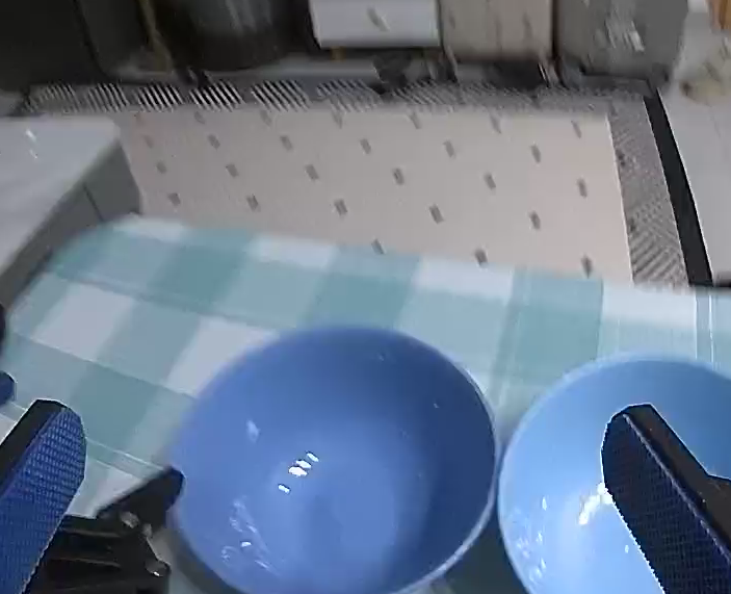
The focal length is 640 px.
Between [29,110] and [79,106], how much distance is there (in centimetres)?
20.5

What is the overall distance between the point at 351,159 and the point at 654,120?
2.420 feet

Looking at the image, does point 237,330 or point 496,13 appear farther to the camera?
point 496,13

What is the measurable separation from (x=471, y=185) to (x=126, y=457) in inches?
39.46

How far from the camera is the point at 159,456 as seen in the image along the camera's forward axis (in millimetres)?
412

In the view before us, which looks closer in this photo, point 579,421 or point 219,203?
point 579,421

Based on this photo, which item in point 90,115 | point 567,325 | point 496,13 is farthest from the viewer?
point 90,115

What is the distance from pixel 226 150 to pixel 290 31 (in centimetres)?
52.0

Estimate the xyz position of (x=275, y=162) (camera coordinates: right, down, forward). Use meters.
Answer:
(-0.203, -0.300, 1.403)

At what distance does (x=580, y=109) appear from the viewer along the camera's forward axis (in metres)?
1.441

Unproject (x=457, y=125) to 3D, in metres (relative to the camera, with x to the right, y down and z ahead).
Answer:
(0.216, -0.396, 1.440)

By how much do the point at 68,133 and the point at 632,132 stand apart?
1.193 meters

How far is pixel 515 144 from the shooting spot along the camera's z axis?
4.468 ft

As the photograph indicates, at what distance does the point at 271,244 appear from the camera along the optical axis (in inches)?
21.61

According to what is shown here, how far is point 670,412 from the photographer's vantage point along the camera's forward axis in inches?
12.90

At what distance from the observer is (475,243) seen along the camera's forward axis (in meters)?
1.154

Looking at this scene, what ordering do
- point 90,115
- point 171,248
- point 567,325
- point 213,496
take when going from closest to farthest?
1. point 213,496
2. point 567,325
3. point 171,248
4. point 90,115

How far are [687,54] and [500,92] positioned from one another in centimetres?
60.2

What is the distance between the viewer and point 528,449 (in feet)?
1.007

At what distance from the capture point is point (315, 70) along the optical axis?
1.714 metres

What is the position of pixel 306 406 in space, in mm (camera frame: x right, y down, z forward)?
(-35, 65, 373)

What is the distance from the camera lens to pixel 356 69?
5.539 feet

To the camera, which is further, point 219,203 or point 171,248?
point 219,203
